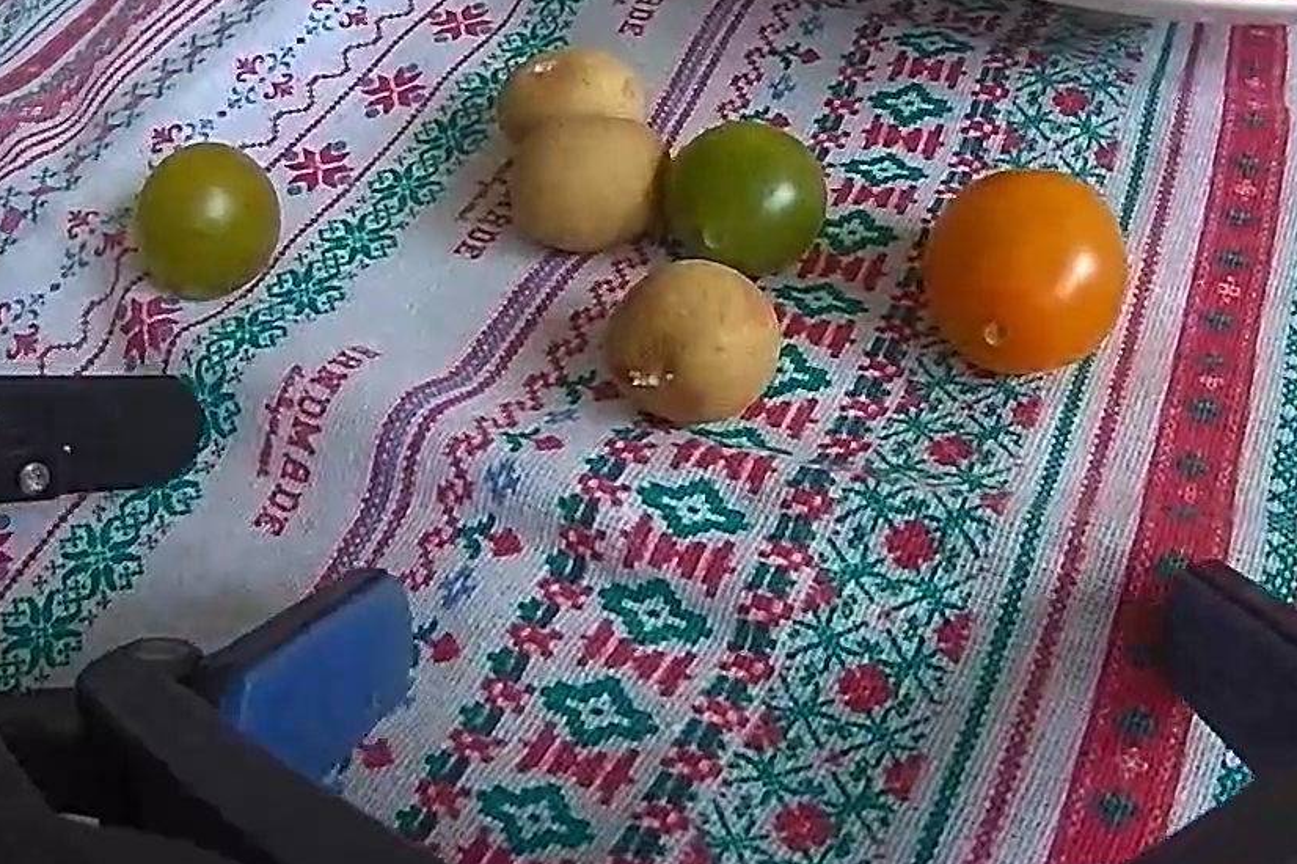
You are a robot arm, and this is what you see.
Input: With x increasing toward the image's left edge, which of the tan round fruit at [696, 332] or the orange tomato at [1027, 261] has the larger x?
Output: The tan round fruit
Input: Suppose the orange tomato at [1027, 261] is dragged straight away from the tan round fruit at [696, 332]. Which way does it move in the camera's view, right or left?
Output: Right
